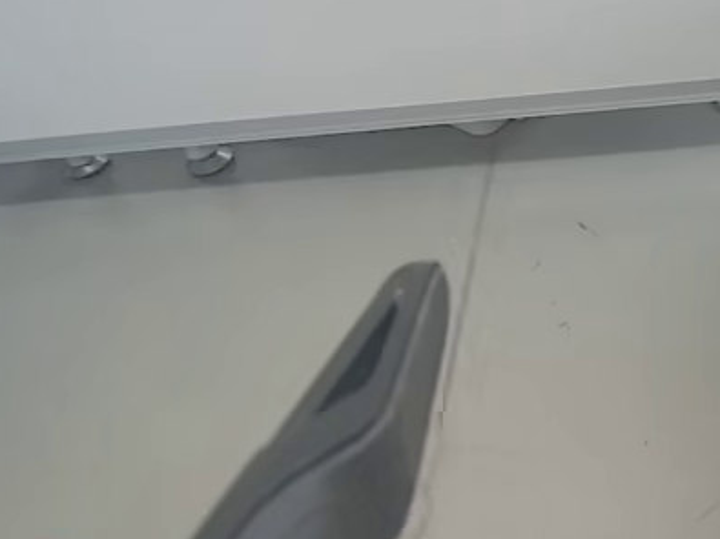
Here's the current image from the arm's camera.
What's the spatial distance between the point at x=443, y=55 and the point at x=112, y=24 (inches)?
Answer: Approximately 9.6 inches.
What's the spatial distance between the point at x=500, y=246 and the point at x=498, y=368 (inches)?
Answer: Approximately 4.7 inches.
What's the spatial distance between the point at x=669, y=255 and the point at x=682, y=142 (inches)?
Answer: Approximately 5.4 inches.
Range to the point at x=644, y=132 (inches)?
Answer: Approximately 29.7 inches.
